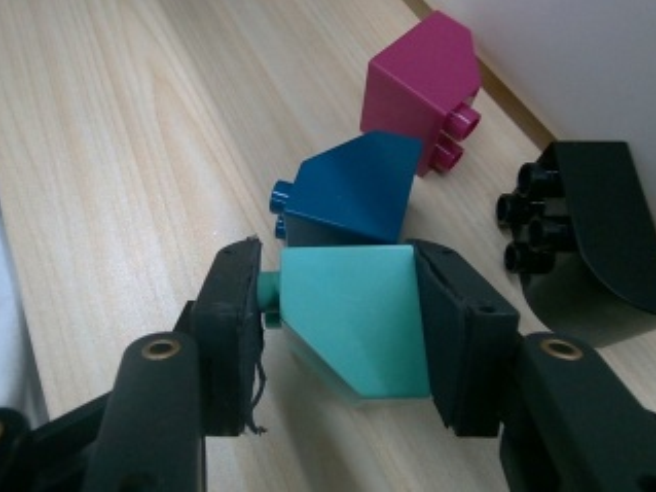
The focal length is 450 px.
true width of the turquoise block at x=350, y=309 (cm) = 2.3
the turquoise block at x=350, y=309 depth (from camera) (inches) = 3.0
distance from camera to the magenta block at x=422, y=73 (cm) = 12.7
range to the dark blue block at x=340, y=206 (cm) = 11.2
